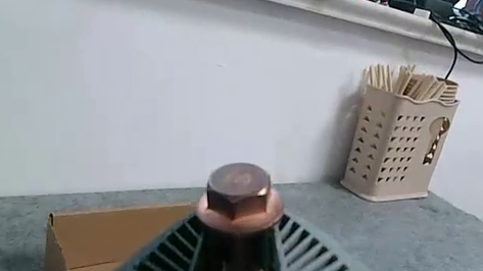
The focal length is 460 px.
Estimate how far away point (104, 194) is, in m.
0.514
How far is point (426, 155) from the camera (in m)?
0.712
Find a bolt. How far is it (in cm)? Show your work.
Position in the image: (241, 200)
Endpoints: (207, 191), (270, 191)
Apparent size = 270 − 207 = 63 px
Real size ≈ 1.5 cm
Distance from the camera = focal length × real size ÷ apparent size = 460 × 1.5 ÷ 63 = 11.0 cm
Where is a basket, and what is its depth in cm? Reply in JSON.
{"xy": [397, 141], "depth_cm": 66.1}
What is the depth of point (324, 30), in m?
0.597
